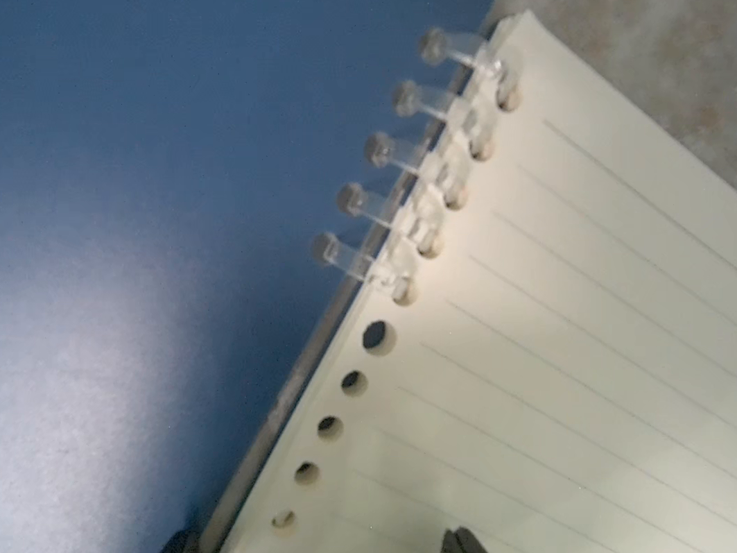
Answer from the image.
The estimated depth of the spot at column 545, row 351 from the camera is 10.9 centimeters.
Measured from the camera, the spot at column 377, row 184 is 9.3 centimeters away.
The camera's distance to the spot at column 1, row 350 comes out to 7.8 centimeters.
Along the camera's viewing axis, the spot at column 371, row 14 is 8.7 centimeters out.
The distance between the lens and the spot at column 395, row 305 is 9.7 centimeters.
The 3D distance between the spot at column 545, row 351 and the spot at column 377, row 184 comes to 5.2 centimeters.
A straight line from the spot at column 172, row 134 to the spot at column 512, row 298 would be 7.5 centimeters long.
